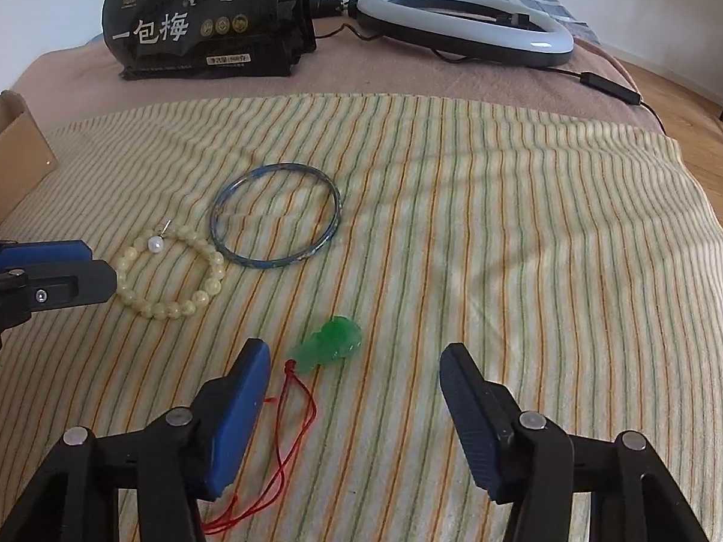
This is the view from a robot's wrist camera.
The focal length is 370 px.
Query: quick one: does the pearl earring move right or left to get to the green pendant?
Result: Right.
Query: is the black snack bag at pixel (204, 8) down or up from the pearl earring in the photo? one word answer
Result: Up.
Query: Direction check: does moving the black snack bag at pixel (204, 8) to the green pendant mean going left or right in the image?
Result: Right.
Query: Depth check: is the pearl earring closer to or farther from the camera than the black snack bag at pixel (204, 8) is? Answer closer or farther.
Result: Closer.
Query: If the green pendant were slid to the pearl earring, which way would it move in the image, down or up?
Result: Up.
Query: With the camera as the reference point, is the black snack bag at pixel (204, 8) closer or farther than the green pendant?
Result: Farther.
